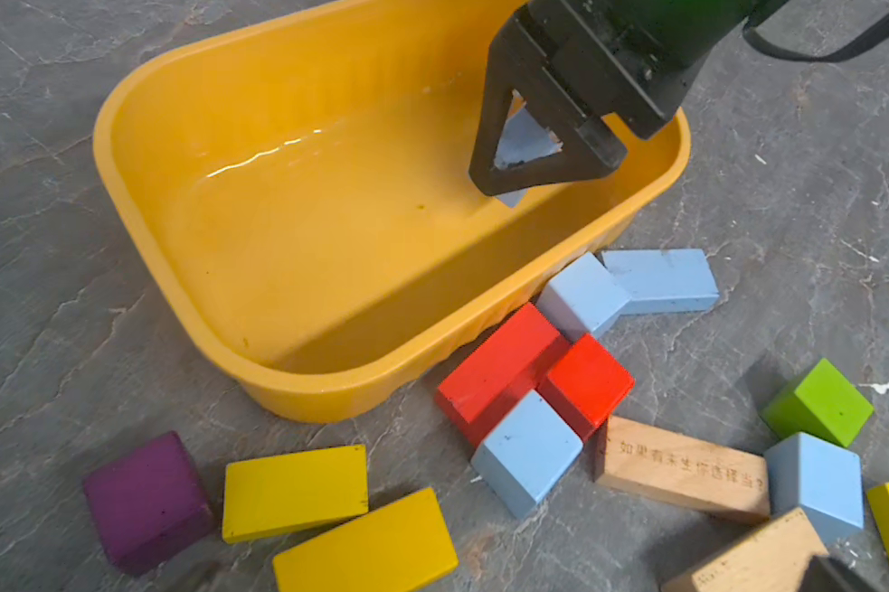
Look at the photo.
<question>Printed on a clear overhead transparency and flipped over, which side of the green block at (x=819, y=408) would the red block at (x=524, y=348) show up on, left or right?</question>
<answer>right</answer>
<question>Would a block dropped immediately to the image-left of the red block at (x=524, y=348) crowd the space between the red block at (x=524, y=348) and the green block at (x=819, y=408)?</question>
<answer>no</answer>
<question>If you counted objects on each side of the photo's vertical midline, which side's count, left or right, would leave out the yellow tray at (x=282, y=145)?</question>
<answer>right</answer>
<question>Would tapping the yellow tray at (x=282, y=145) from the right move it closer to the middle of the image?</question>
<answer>no</answer>
